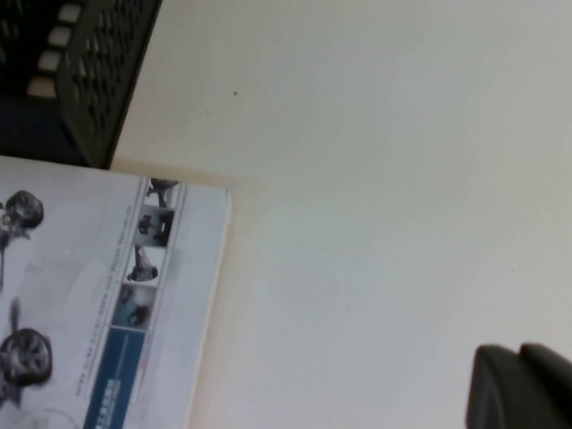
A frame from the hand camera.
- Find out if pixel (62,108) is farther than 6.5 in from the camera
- yes
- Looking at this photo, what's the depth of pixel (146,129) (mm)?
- Approximately 433 mm.
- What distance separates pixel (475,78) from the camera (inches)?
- Roughly 18.3 in.
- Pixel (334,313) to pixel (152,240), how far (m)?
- roughly 0.125 m
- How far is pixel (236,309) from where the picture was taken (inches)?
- It's roughly 14.8 in from the lens.
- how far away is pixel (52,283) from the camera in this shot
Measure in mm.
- I'd estimate 351 mm.
